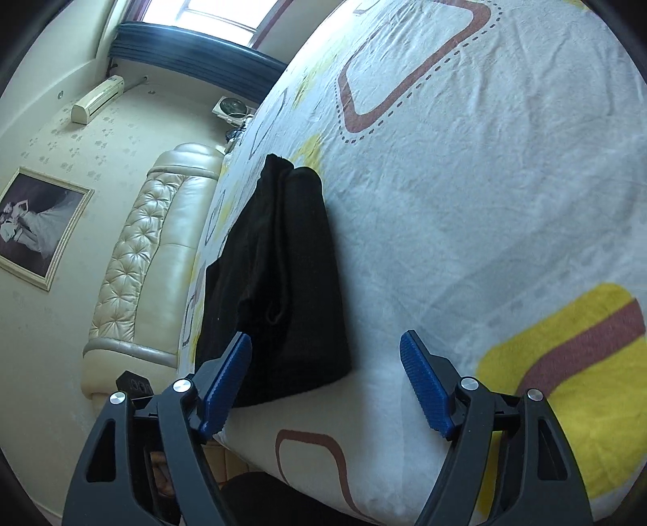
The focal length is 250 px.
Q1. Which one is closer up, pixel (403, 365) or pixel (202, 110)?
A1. pixel (403, 365)

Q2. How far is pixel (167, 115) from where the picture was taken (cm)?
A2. 183.5 centimetres

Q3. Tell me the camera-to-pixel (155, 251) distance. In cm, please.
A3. 114.5 centimetres

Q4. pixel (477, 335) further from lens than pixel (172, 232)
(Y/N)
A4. N

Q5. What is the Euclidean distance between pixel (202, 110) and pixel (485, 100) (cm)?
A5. 308.6 centimetres

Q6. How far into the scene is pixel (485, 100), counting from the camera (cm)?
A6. 9.5 centimetres

